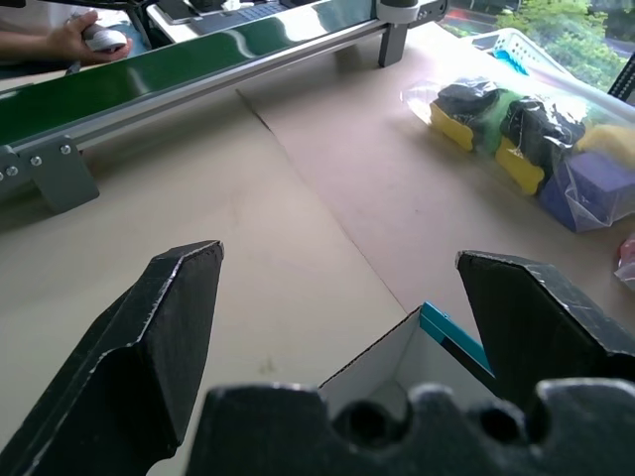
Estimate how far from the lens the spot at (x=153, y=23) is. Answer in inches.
I'd say 32.8 in.
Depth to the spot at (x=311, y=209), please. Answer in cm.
35.0 cm, roughly.
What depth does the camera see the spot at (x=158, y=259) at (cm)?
Roughly 7.6 cm from the viewpoint.
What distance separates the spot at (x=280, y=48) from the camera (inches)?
Approximately 16.5 in.
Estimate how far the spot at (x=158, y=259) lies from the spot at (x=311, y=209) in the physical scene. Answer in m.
I'd say 0.277 m.
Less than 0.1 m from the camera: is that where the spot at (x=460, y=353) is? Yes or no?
No
